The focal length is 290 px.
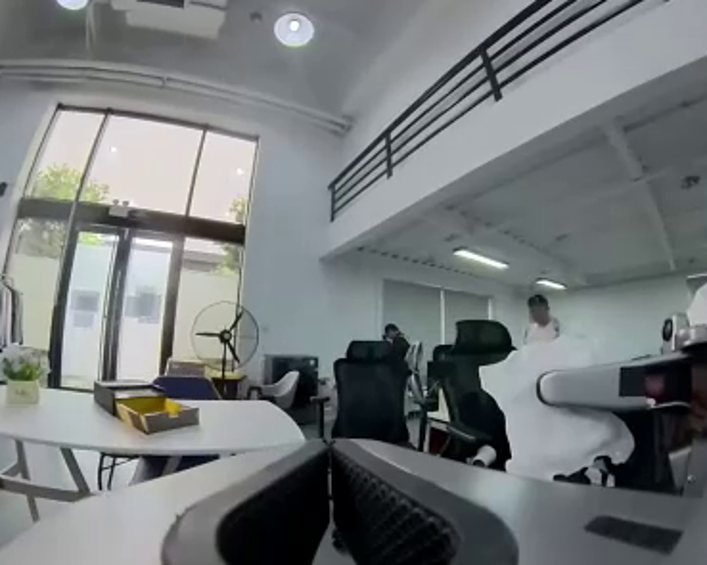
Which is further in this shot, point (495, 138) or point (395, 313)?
point (395, 313)

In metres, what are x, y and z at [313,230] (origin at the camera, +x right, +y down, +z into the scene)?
(-0.642, -0.838, 4.597)

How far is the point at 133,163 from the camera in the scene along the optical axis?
3583 mm

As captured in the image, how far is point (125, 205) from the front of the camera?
3388 mm

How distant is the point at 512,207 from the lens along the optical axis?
10.397ft

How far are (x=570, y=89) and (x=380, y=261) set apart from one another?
3870 millimetres

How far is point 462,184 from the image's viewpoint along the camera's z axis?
7.776 ft

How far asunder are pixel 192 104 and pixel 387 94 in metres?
3.04

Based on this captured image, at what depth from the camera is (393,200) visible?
118.86 inches

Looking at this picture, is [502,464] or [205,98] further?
[205,98]

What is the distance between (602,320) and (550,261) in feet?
6.21

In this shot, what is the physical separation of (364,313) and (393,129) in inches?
110.98

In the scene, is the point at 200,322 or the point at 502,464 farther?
the point at 200,322

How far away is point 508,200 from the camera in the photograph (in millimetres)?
2991

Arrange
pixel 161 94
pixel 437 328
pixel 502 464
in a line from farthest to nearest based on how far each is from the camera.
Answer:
pixel 437 328, pixel 161 94, pixel 502 464

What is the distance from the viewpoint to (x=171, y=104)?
3.69m

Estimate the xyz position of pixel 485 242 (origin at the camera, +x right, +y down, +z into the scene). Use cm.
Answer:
(198.0, -61.3, 416.9)

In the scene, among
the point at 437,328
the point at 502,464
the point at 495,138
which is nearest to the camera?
the point at 502,464

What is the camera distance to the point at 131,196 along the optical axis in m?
3.50

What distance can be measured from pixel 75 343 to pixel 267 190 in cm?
358.0

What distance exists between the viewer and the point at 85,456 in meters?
1.58

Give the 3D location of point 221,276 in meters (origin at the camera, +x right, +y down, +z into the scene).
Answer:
(-1.945, -0.098, 4.017)

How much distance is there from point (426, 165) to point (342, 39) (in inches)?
108.62
